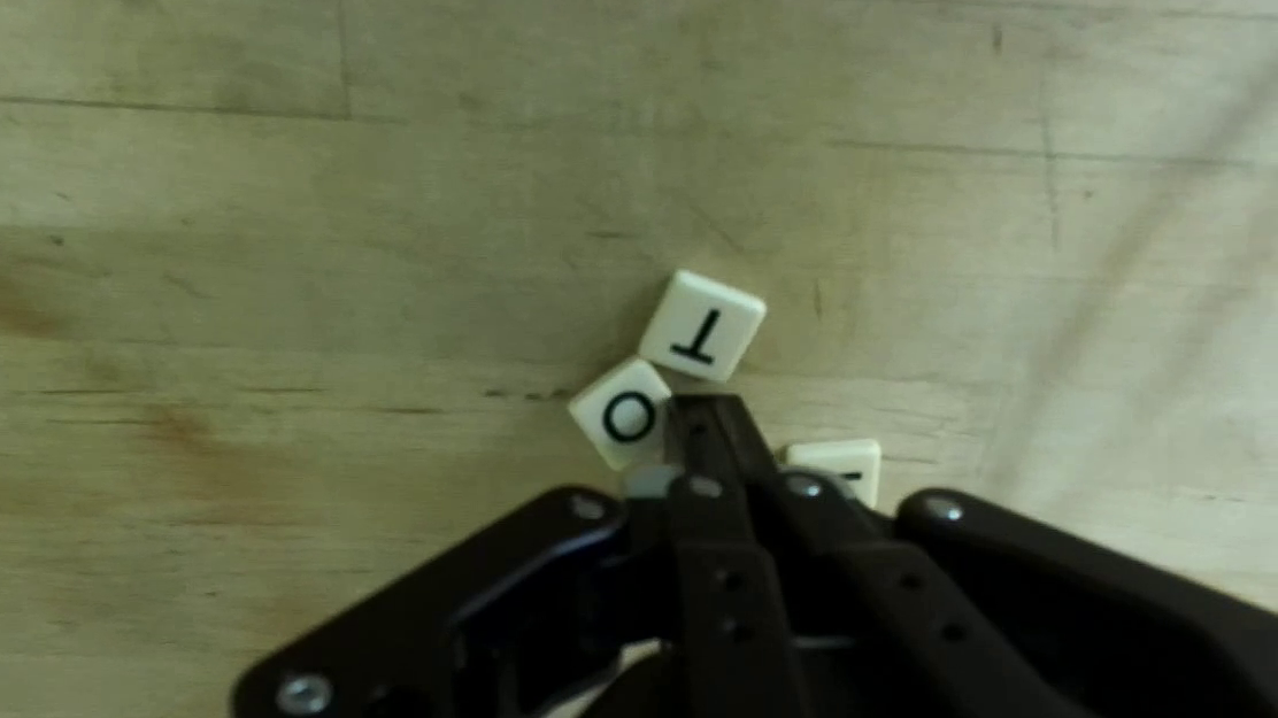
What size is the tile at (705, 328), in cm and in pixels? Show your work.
Physical size ≈ 1.9 cm
Edge pixels: (657, 310), (748, 345)
Size in the image = √((748 - 657)² + (345 - 310)²) = 97 px
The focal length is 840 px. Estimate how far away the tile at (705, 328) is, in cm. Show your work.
Distance = focal length × physical size / size in the image = 840 × 1.9 / 97 = 16.5 cm
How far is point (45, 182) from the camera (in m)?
0.152
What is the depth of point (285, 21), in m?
0.138
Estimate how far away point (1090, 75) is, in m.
0.139
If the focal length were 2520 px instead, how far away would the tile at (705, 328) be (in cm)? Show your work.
Distance = focal length × physical size / size in the image = 2520 × 1.9 / 97 = 49.4 cm
